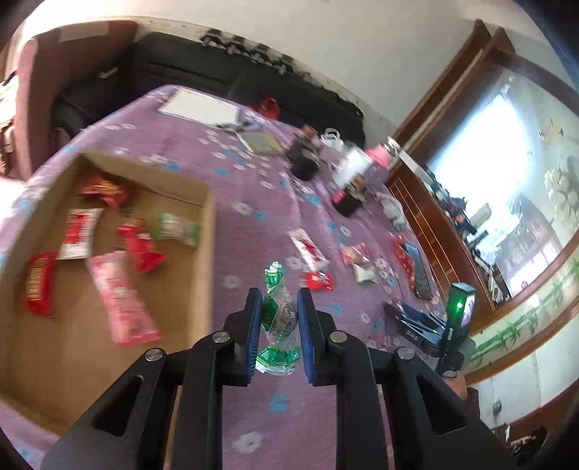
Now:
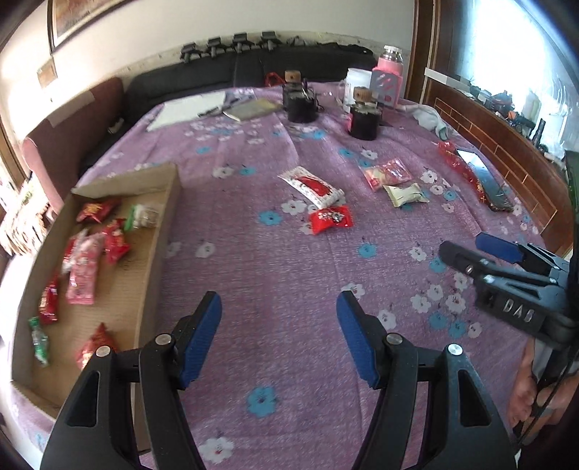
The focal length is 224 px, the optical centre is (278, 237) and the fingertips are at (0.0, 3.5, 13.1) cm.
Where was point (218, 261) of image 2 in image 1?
[241, 295]
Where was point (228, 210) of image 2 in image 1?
[247, 250]
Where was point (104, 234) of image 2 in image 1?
[127, 231]
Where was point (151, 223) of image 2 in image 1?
[182, 239]
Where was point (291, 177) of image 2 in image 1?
[296, 237]
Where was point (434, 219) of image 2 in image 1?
[378, 296]
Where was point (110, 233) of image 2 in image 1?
[135, 233]
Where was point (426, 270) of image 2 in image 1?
[369, 330]
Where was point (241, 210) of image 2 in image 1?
[257, 253]
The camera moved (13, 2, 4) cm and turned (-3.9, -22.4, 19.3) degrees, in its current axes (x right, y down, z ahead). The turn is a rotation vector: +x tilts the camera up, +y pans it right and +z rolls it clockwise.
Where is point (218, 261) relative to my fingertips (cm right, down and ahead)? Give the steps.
Same point in image 1: (241, 295)
Lens distortion: small
Corrected for the turn = (241, 295) rotated by (3.9, 22.4, -19.3) degrees = (347, 275)
Shift in x = 347 - 218 = 129 px
Pixels from centre = 347 - 278 = 69 px
Depth = (focal length * move right - pixels from centre * move ahead) / shift = (224 * 13 - 69 * 4) / 129 = (2912 - 276) / 129 = 2636 / 129 = 20.4 cm
Right of the camera ~ -5.6 cm
Down from the camera ~ 2.3 cm
Offset = (right, down, depth) - fingertips = (-5.6, 2.3, 20.4) - (0.0, 3.5, 13.1) = (-5.6, -1.2, 7.3) cm
Would closing now pinch that exact spot? no
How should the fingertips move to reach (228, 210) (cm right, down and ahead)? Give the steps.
Same point in image 1: (247, 250)
Lens distortion: small
Corrected for the turn = (247, 250) rotated by (3.9, 22.4, -19.3) degrees = (338, 230)
Shift in x = 338 - 228 = 110 px
Pixels from centre = 338 - 278 = 60 px
Depth = (focal length * move right - pixels from centre * move ahead) / shift = (224 * 13 - 60 * 4) / 110 = (2912 - 240) / 110 = 2672 / 110 = 24.3 cm
Right of the camera ~ -5.6 cm
Down from the camera ~ -3.0 cm
Offset = (right, down, depth) - fingertips = (-5.6, -3.0, 24.3) - (0.0, 3.5, 13.1) = (-5.6, -6.5, 11.2) cm
Would closing now pinch that exact spot? no
